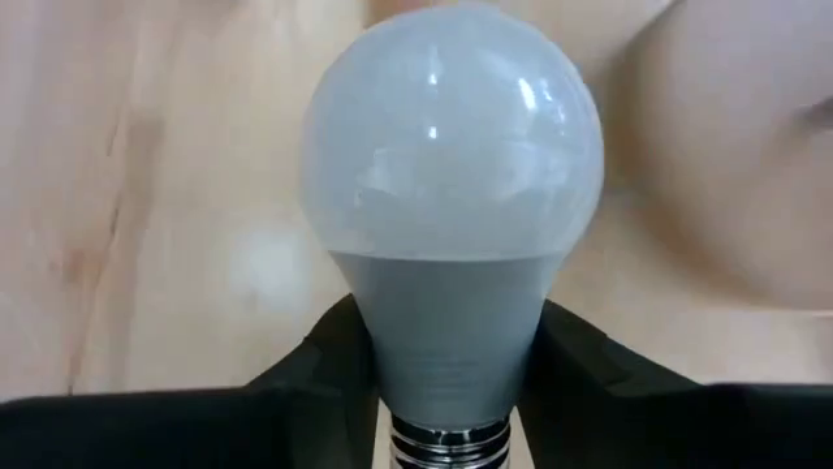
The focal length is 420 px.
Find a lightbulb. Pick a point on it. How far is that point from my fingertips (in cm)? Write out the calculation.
Where the fingertips would meet: pixel (456, 302), depth ~ 10.9 cm
Lightbulb: pixel (452, 167), depth ~ 6.7 cm
Forward = object depth - fingertip depth = 6.7 - 10.9 = -4.2 cm
Right of the fingertips ~ -0.5 cm
Down from the fingertips ~ -2.8 cm
Straight-line distance = sqrt(forward**2 + right**2 + down**2) = sqrt((-4.2)**2 + (-0.5)**2 + (-2.8)**2) = 5.1 cm
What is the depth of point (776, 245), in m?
0.148
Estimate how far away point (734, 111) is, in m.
0.146
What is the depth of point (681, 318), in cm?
16.5
